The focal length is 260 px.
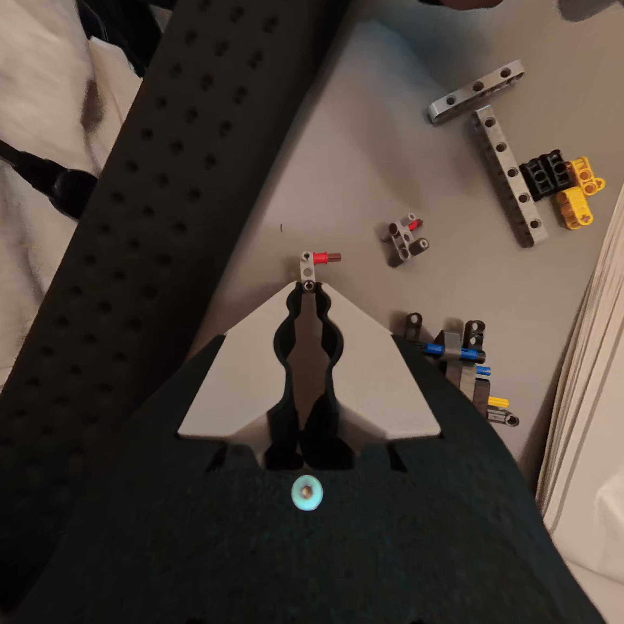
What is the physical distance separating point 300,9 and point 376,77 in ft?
0.18

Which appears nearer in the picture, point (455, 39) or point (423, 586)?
point (423, 586)

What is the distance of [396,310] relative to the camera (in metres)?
0.16

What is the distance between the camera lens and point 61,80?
0.543 ft

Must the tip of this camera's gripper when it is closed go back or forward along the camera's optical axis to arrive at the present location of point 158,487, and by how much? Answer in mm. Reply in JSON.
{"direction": "back", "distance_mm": 98}

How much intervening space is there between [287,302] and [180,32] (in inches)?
7.26

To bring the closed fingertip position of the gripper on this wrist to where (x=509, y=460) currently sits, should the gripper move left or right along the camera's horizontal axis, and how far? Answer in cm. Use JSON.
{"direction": "right", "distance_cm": 4.5}

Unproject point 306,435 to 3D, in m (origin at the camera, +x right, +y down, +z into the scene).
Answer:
(-0.003, 0.079, 0.167)

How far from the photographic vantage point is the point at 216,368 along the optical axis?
0.267 feet

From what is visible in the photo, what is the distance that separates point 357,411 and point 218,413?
3.6 centimetres

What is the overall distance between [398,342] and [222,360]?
60 millimetres

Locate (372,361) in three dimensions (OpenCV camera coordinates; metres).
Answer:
(0.019, 0.016, 0.084)

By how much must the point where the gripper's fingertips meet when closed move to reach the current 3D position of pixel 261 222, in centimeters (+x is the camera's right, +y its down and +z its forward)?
(-3.2, -4.4, 2.1)

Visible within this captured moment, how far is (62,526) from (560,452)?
0.965ft

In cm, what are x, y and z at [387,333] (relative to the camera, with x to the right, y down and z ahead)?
(2.8, 0.8, 9.6)

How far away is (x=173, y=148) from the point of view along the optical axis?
15.8 cm

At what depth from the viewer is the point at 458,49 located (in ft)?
0.53

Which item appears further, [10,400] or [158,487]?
[10,400]

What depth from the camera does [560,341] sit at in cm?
15.2

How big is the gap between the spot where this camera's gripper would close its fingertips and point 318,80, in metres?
0.14

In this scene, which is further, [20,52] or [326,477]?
[20,52]

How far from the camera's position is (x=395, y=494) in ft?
0.16

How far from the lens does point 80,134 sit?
0.594 ft

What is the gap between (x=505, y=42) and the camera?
158 millimetres

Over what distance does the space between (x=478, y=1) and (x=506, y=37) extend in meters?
0.06
